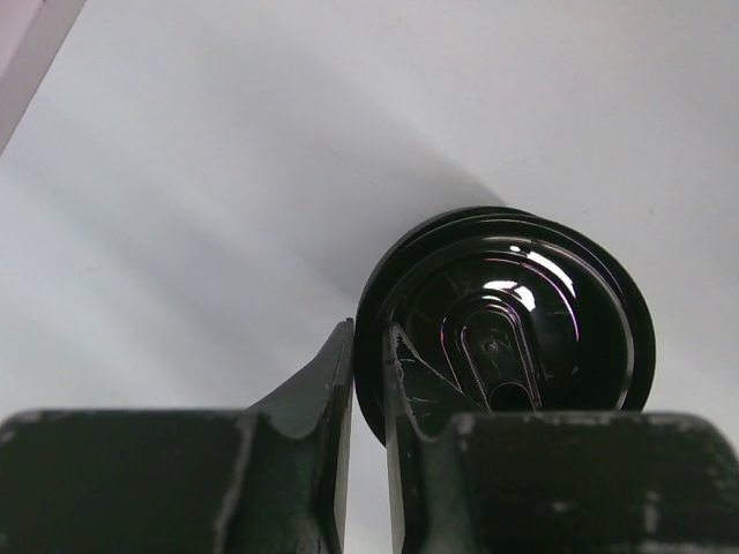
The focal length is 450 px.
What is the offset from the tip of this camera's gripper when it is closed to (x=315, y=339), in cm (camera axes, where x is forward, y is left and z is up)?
(11.3, 3.2, -1.7)

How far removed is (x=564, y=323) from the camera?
165 millimetres

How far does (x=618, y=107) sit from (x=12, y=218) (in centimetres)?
34.5

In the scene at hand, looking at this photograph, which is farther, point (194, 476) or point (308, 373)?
point (308, 373)

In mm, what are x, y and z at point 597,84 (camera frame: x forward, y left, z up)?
(218, -109, 96)

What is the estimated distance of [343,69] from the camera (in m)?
0.230

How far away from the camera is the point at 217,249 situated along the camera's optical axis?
25.8 centimetres

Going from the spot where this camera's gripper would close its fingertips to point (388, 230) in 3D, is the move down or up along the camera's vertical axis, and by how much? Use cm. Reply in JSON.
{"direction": "up", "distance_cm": 4.5}

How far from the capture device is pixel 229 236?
255 millimetres

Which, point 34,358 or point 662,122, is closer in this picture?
point 662,122

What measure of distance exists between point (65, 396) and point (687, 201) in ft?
1.250

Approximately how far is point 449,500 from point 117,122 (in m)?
0.278

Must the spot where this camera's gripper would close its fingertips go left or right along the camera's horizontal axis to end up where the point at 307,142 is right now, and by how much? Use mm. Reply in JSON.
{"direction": "left", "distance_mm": 33}

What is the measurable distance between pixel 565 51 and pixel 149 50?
215 mm

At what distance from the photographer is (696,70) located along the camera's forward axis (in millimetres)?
212

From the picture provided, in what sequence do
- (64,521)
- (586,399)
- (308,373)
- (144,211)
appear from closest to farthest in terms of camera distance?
(64,521) → (308,373) → (586,399) → (144,211)

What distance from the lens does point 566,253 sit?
15.2cm

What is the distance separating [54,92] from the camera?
251 mm

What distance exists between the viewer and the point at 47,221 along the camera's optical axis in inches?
10.51

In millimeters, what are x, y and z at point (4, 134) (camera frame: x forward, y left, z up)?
(260, 215, 85)

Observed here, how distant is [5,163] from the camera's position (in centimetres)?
26.3

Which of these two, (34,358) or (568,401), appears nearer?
(568,401)

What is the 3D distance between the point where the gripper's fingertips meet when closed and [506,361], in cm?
5.7

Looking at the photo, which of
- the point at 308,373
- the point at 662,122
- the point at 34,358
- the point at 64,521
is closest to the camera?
the point at 64,521

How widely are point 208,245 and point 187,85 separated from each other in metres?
0.087

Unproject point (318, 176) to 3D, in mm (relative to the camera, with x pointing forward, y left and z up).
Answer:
(243, 30, 56)

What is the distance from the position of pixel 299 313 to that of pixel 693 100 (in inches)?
8.94
